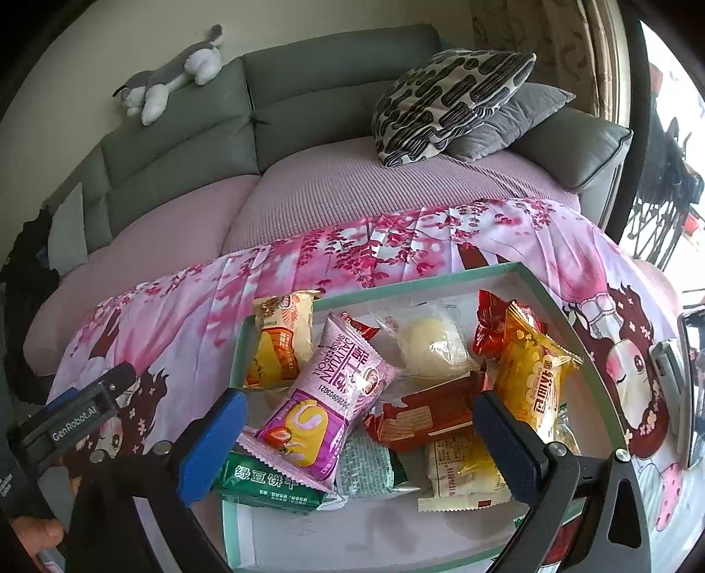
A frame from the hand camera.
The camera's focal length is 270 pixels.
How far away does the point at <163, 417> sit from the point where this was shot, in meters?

~0.218 m

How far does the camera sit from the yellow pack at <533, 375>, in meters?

~0.123 m

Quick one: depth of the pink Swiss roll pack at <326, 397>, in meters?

~0.141 m

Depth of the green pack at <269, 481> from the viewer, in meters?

~0.131 m

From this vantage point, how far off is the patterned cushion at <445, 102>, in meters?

~0.389 m

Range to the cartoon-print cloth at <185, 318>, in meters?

~0.310 m

